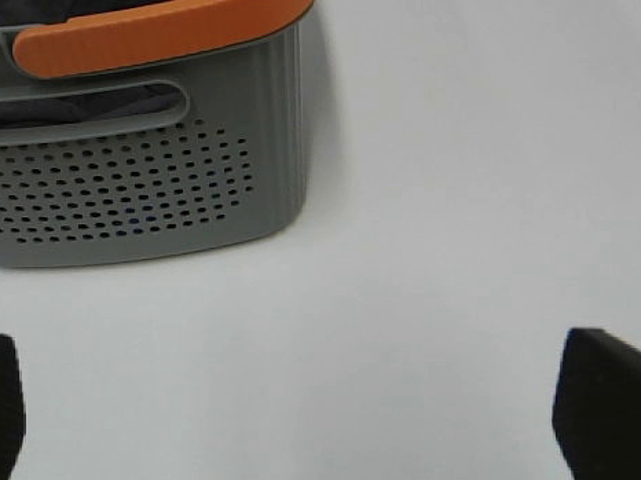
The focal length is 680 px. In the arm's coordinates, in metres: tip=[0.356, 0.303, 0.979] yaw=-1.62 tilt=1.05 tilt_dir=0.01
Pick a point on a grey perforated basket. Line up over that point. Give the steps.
Grey perforated basket: pixel (198, 175)
Where the gripper would land: below the picture
Gap right in the picture ≈ -0.063 m
Gap up in the picture ≈ 0.203 m
Picture right, in the arm's axes = (cos(yaw), sin(yaw)) = (cos(-1.62), sin(-1.62)) = (-0.049, -0.999)
Picture up, in the arm's axes = (-sin(yaw), cos(yaw)) = (0.999, -0.049)
Move = gap right × picture right + gap up × picture up = -0.063 × (-0.049, -0.999) + 0.203 × (0.999, -0.049) = (0.206, 0.053) m
New position = tip + move = (0.356, 0.303) + (0.206, 0.053) = (0.562, 0.356) m
Length of the move = √(0.206² + 0.053²) = 0.213 m
Lined up before the move (within 0.02 m)? 0.213 ≥ 0.02, so no
